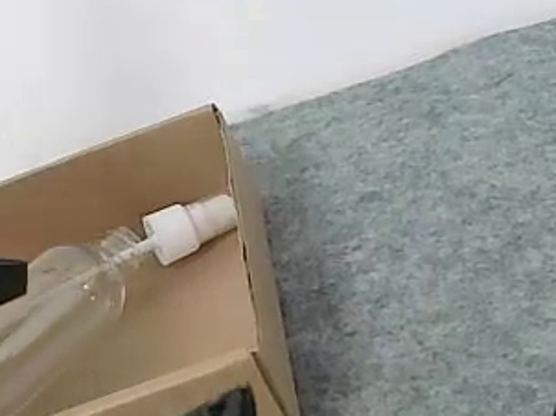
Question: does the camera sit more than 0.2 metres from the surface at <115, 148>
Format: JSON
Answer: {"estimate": true}

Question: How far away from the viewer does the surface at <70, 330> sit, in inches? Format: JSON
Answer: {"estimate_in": 15.0}

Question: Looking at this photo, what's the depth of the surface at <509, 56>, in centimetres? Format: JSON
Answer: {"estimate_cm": 42.9}

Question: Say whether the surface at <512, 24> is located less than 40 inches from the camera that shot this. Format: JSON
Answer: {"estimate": true}

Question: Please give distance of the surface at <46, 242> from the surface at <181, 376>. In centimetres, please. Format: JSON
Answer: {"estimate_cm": 18.1}

